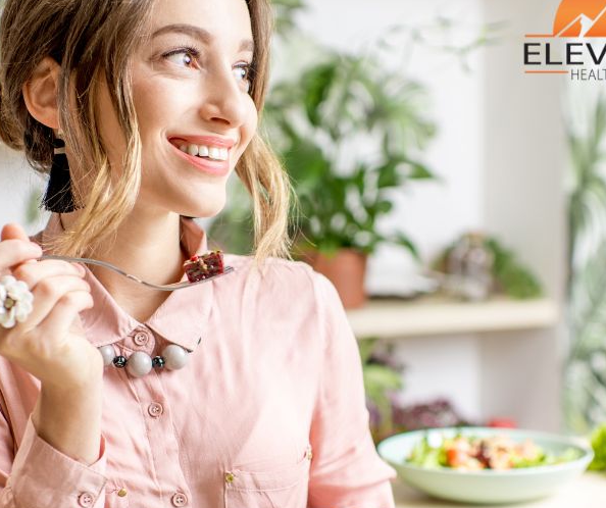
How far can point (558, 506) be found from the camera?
5.62ft

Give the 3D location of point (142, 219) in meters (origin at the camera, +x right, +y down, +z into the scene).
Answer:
(-0.19, -0.04, 1.39)

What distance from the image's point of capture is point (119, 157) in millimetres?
1344

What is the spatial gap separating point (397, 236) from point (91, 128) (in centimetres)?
208

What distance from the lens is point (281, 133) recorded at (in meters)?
3.32

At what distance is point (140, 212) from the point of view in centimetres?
138

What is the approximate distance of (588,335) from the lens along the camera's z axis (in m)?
3.51

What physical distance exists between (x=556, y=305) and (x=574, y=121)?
57 cm

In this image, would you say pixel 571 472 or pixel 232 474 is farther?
pixel 571 472

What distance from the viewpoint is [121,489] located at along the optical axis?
1296 millimetres

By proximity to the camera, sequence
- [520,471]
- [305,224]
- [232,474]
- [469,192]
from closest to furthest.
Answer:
[232,474] → [520,471] → [305,224] → [469,192]

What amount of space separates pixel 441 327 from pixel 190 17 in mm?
2147

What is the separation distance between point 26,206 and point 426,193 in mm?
1341

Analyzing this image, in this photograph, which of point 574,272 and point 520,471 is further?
point 574,272

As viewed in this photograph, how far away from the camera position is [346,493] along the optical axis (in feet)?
4.76

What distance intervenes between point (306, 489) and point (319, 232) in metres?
1.87

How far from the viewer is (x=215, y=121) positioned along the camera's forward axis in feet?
4.35

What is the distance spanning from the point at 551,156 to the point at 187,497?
248 centimetres

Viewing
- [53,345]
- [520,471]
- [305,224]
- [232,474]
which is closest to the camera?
[53,345]

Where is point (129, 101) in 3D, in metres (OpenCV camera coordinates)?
(-0.20, -0.17, 1.30)

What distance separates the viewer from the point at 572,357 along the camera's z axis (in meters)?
3.54

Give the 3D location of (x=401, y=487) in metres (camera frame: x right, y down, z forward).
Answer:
(0.16, 0.39, 1.88)

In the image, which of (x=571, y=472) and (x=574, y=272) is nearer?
(x=571, y=472)
